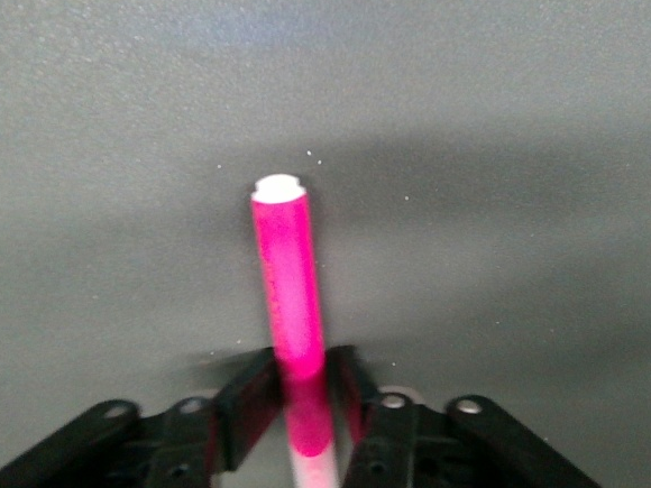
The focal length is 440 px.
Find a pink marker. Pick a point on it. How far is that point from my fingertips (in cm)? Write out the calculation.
Where the fingertips would meet: pixel (309, 387), depth ≈ 16.4 cm
Pink marker: pixel (280, 201), depth ≈ 11.6 cm
Forward = object depth - fingertip depth = 11.6 - 16.4 = -4.8 cm
Right of the fingertips ≈ -0.5 cm
Down from the fingertips ≈ -6.8 cm
Straight-line distance = √(forward² + right² + down²) = √((-4.8)² + (-0.5)² + (-6.8)²) = 8.3 cm
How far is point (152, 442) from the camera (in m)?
0.107
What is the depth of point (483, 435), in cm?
10.1
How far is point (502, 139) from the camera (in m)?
0.130
